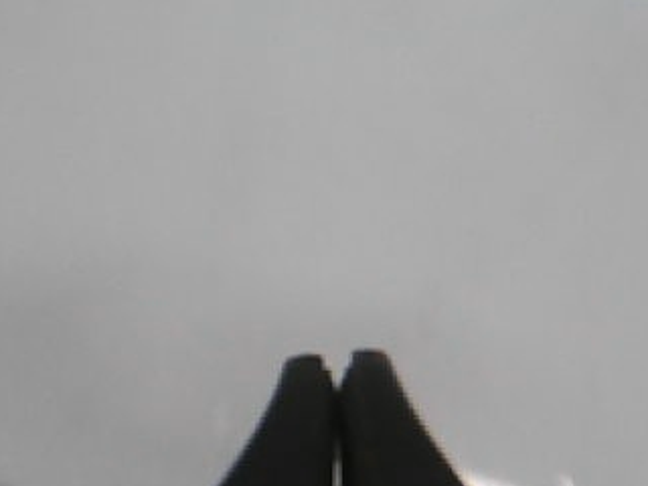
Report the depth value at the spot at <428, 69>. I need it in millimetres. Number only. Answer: 235
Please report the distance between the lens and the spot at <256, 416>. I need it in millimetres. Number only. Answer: 223
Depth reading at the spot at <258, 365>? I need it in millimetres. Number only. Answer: 225
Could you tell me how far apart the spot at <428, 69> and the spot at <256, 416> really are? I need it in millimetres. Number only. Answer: 90
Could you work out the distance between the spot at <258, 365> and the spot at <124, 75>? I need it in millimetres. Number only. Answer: 76
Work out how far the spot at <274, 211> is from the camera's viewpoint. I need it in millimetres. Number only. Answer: 231
